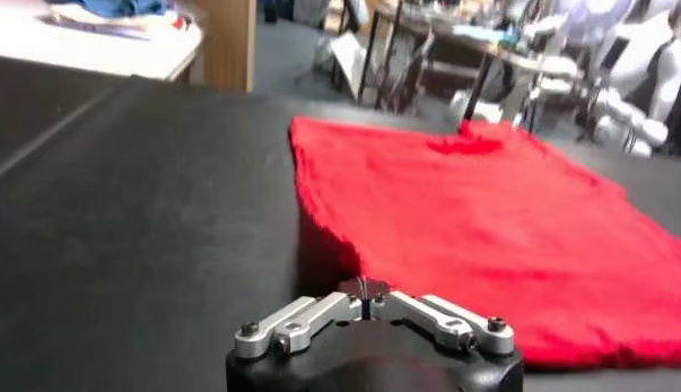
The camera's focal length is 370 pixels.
### Tell me the distance from the viewpoint to the point at x=375, y=263.
approximately 322 mm

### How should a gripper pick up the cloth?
Pinch an edge and lift gently

### In the actual world, the spot at x=329, y=267 is how far from the point at x=375, y=263?
approximately 40 mm

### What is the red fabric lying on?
A dark tabletop

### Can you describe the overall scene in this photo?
A gripper with silver linkages points towards a piece of red cloth spread on a dark table. Behind it is a cluttered, blurry room with a desk, white robotic-looking equipment and a pale surface at the upper left.

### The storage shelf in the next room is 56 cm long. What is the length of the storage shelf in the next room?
56 cm

